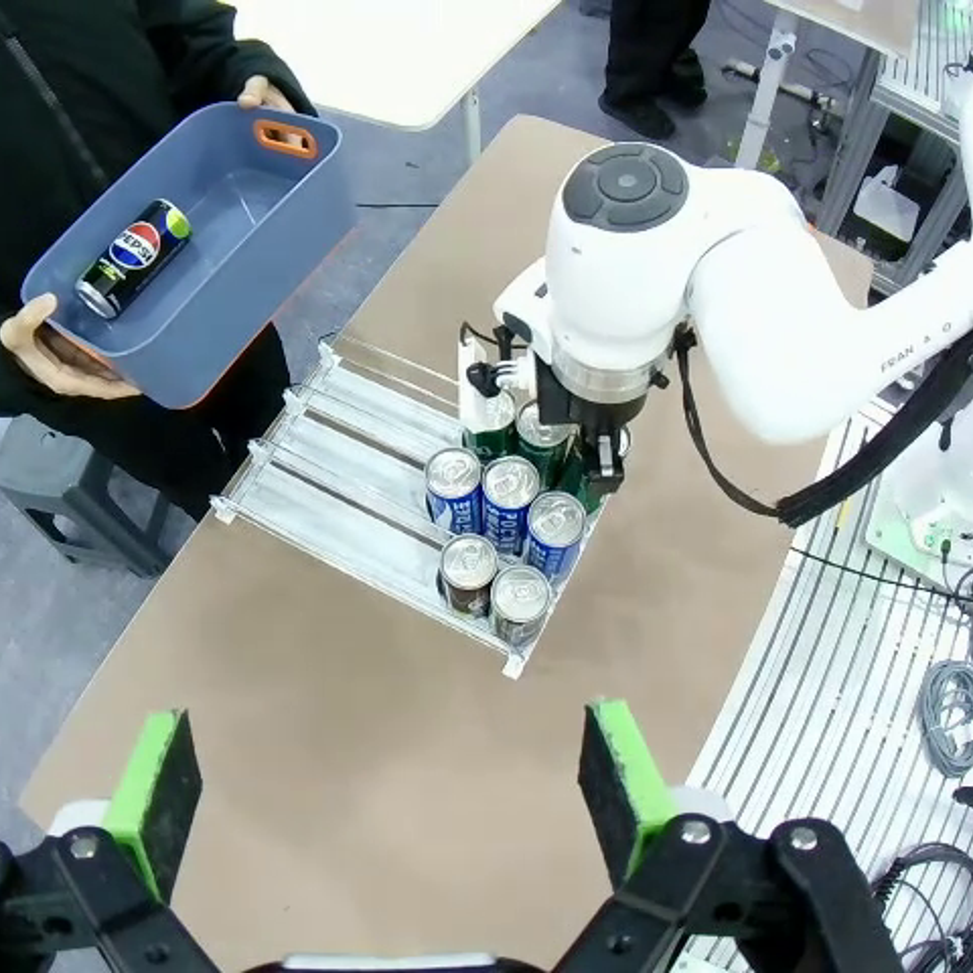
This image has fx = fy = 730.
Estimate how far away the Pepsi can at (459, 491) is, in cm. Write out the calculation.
Actual size ≈ 4.5 cm
Opposite edges: (428, 491), (479, 491)
Size in pixels = 479 − 428 = 51 px
Distance = focal length × actual size ÷ size in pixels = 730 × 4.5 ÷ 51 = 64.4 cm
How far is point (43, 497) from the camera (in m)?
1.418
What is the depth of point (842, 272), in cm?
85.3
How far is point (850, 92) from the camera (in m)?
2.238
